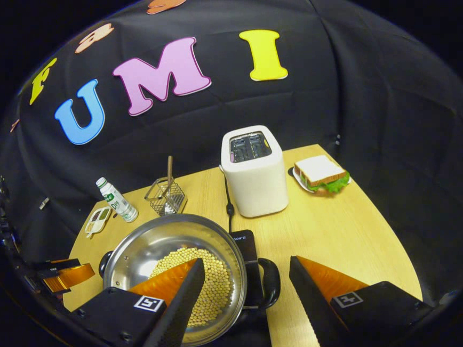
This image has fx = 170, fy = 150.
**Question:** Before I do anything, I need to know how wide the white toaster at pixel (x=254, y=169) is.
**Answer:** It's about 4.6 inches across.

**Question:** From where the camera stands, is the plate at pixel (x=298, y=180) or the white toaster at pixel (x=254, y=169) closer?
**Answer:** the white toaster

**Question:** distance camera the pot at pixel (x=142, y=244)
**Answer:** Somewhere near 11.4 inches.

